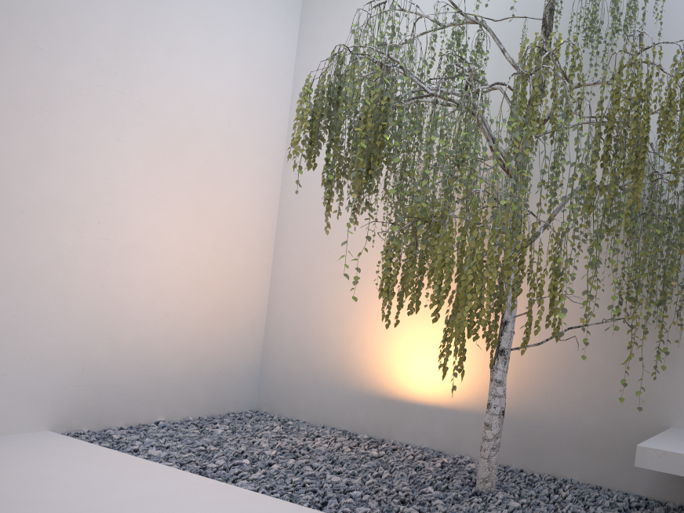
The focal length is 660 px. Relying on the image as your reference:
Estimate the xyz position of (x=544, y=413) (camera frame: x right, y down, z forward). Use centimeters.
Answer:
(120, 95, 378)

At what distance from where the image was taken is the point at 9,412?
414 cm

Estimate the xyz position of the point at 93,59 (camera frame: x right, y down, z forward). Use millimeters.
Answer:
(-1372, -1103, 4407)

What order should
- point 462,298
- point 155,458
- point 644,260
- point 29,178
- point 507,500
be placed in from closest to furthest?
1. point 462,298
2. point 644,260
3. point 507,500
4. point 155,458
5. point 29,178

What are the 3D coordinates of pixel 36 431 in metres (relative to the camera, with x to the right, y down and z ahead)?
(-1.65, 1.01, 4.24)

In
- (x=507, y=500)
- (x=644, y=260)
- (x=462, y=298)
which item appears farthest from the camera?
(x=507, y=500)

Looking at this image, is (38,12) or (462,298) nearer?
(462,298)

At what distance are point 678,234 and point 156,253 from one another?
10.8 feet

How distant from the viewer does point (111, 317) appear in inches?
179

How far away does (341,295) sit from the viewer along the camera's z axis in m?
4.95

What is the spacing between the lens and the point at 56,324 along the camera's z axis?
4.30m

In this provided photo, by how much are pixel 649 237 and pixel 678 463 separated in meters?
1.03

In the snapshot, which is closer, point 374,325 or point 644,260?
point 644,260

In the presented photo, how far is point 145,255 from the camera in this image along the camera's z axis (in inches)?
184

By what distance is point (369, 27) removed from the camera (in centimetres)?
385

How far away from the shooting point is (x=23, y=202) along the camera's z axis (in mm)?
4164

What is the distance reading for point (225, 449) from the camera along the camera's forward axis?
4101 millimetres

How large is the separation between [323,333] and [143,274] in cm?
122

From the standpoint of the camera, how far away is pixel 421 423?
4365mm

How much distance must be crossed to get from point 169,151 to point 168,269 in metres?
0.76

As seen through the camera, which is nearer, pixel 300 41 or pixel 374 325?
pixel 374 325

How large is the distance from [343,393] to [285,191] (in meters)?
1.65

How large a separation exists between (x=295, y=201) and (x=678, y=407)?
3.25 meters
